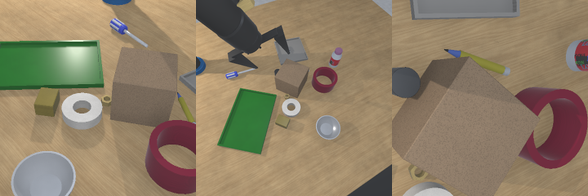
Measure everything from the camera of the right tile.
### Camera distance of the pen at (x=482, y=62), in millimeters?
About 323 mm

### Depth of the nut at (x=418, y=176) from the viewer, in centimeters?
About 29.6 cm

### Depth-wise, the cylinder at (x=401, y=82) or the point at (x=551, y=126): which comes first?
The cylinder at (x=401, y=82)

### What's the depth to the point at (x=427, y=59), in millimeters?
About 299 mm

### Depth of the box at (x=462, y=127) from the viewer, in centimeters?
About 22.8 cm

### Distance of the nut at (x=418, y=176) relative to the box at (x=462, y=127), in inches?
About 4.3 in

